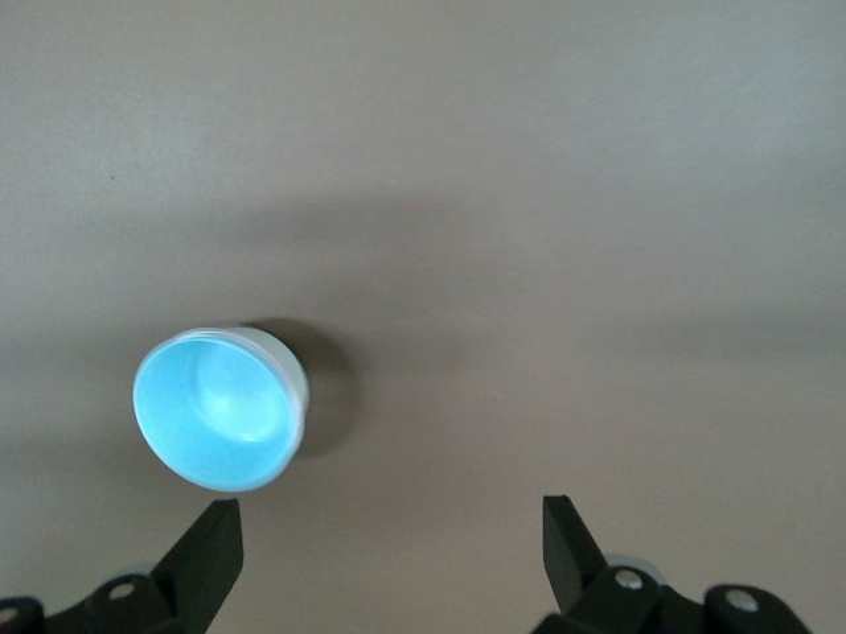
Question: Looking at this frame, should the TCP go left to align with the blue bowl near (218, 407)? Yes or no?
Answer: yes

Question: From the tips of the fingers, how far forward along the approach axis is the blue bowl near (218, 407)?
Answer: 23.3 cm

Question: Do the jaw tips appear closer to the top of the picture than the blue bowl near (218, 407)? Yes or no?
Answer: no

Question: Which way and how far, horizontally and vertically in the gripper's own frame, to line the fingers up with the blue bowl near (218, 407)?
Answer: left: 14.9 cm; down: 3.6 cm

